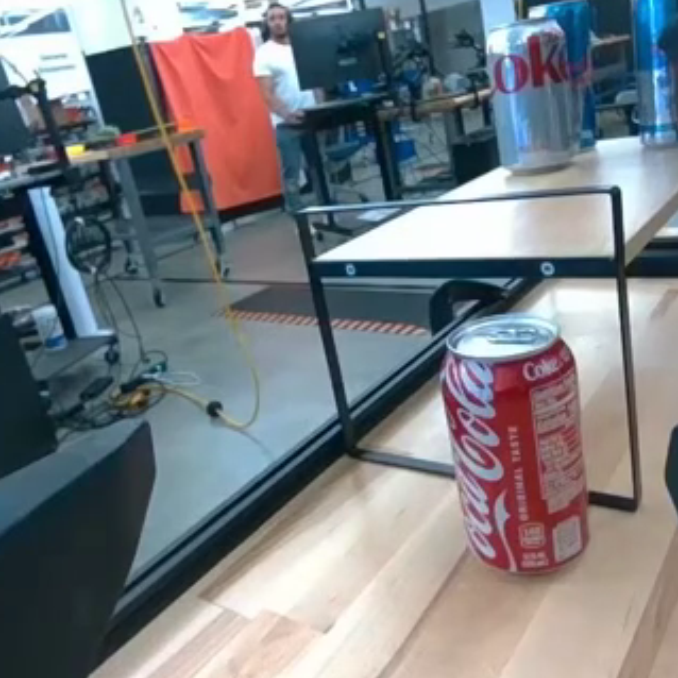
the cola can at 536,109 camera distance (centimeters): 57.4
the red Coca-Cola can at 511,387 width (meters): 0.060
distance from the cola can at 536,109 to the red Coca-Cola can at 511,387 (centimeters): 34.9
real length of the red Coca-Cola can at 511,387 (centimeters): 12.9
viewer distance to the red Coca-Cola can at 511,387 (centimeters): 30.9
